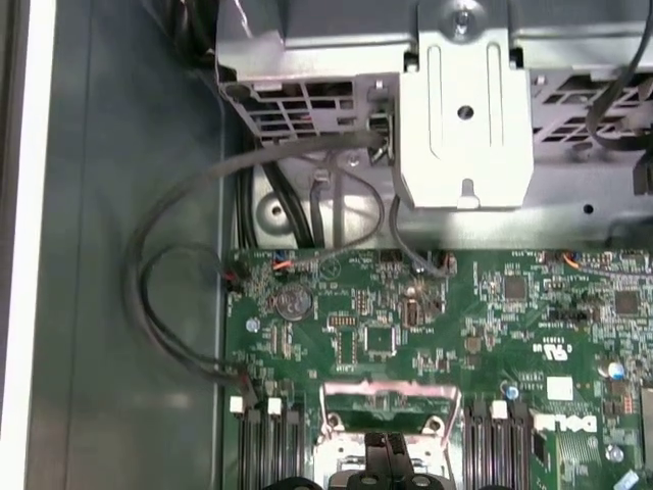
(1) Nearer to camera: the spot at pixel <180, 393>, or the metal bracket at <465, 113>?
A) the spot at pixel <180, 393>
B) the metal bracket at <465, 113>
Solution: B)
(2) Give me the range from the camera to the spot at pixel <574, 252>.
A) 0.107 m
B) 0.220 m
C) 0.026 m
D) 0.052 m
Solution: B)
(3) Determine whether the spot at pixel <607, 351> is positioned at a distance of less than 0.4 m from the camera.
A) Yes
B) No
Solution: A)
